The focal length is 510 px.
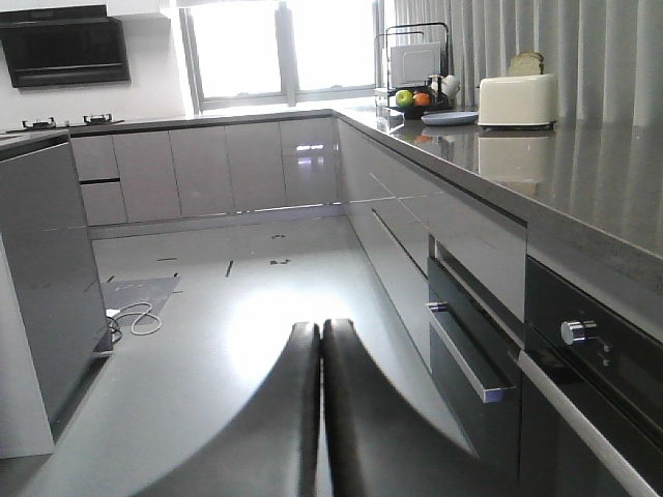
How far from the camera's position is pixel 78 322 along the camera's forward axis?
6.117 feet

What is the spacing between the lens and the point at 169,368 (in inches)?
78.12

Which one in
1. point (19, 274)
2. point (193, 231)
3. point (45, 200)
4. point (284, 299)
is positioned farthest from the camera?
point (193, 231)

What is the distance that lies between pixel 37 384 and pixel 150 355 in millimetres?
585

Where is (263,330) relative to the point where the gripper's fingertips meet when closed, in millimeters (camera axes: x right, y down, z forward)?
(-218, 375, 1869)

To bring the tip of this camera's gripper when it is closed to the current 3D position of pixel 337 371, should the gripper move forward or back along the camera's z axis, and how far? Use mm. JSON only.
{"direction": "back", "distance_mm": 41}

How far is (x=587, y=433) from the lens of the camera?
1.968ft

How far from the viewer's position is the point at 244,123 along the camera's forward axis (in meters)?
3.669

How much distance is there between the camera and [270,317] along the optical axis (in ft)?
6.884

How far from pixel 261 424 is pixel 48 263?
181.6cm

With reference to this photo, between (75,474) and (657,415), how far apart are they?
4.859 feet

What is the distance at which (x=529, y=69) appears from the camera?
5.223ft

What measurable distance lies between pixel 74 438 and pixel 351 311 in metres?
1.054

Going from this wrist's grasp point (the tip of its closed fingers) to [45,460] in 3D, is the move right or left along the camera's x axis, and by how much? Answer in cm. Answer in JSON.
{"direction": "left", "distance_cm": 81.0}

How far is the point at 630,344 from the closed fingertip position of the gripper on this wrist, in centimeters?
56.3

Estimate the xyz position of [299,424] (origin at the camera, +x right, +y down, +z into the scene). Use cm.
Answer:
(-0.3, 2.9, 7.5)

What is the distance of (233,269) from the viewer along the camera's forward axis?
266.2 cm

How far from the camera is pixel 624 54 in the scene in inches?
54.47

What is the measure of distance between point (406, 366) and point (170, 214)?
2709mm

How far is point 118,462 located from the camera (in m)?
1.489

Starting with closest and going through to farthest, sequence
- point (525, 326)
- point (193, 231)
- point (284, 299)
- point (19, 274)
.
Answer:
point (525, 326), point (19, 274), point (284, 299), point (193, 231)

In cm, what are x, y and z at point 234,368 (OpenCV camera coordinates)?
(-32.1, 53.5, 194.0)

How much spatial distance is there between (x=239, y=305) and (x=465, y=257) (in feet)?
5.368

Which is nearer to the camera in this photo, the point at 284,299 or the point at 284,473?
the point at 284,473

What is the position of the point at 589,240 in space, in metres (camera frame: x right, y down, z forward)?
(0.319, 0.017, 0.610)

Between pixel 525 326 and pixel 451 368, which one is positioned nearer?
pixel 525 326
